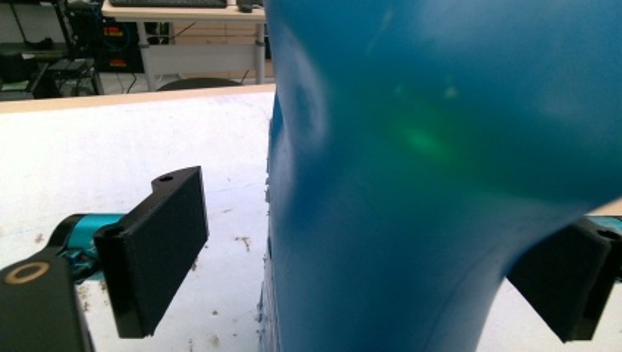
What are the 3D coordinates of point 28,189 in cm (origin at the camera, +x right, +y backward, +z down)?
(-20.3, -22.7, 1.0)

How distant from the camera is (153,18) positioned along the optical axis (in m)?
1.124

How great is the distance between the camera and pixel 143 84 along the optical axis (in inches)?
85.85

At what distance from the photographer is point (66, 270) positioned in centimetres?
6.0

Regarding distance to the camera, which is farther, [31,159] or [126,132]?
[126,132]

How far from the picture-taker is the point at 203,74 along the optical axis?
5.569 feet

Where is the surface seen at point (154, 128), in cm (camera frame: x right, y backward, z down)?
(-15.9, -32.2, -4.8)

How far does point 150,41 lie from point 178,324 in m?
1.639

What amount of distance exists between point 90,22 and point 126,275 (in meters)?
2.695

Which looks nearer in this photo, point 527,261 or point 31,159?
point 527,261

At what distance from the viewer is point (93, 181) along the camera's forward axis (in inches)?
9.55

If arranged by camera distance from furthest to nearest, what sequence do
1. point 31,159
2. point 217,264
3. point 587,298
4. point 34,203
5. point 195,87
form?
point 195,87 > point 31,159 > point 34,203 > point 217,264 > point 587,298

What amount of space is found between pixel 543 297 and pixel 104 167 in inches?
11.47

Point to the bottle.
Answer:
[424,169]

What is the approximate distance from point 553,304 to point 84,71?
1718mm

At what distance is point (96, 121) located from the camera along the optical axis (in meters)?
0.324

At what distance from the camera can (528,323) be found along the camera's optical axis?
0.172m

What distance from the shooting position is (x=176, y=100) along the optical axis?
1.266ft
